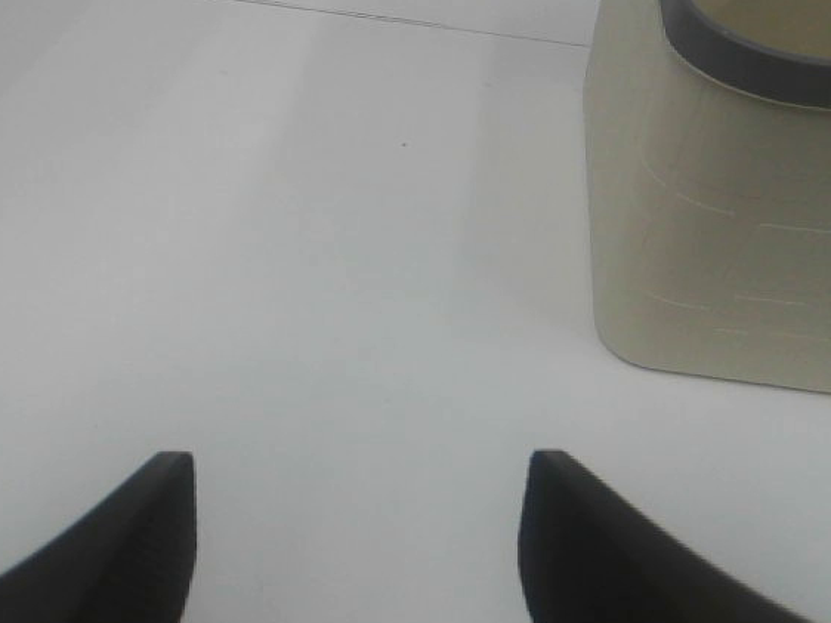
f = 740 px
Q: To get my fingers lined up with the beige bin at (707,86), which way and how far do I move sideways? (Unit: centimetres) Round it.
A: right 14
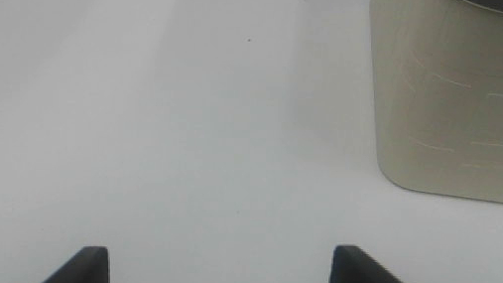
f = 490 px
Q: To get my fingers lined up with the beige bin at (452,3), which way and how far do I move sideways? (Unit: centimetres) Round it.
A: right 14
